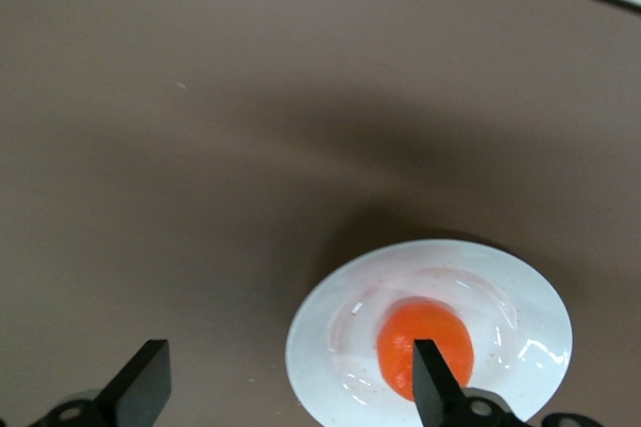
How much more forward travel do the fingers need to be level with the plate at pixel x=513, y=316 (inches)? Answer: About 6.7 in, forward only.
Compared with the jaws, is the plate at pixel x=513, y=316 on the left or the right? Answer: Right.
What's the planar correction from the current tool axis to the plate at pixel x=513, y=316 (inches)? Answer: Move the gripper 6.8 in right and 2.2 in down.
